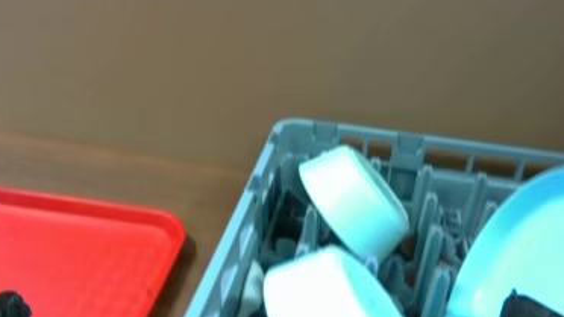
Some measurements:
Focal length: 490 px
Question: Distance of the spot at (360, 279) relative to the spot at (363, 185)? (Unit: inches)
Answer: 4.2 in

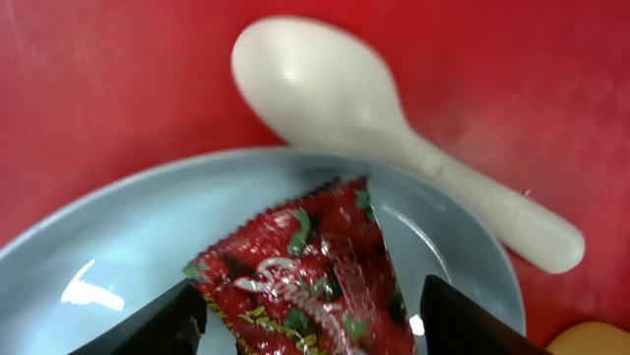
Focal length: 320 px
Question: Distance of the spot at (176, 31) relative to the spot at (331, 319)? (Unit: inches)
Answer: 3.5 in

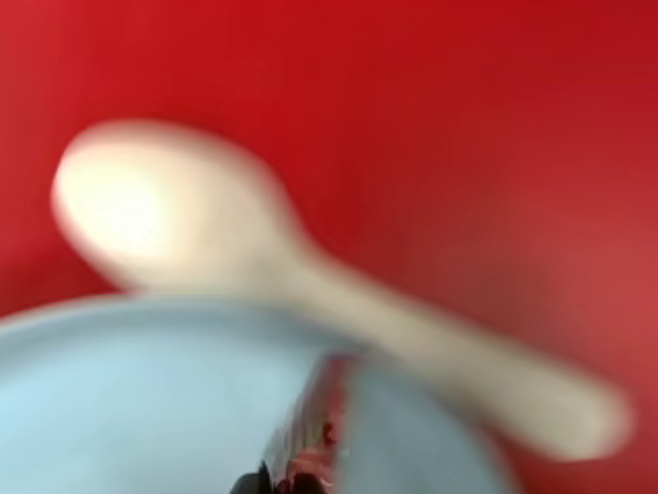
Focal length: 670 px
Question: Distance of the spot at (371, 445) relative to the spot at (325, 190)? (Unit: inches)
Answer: 2.5 in

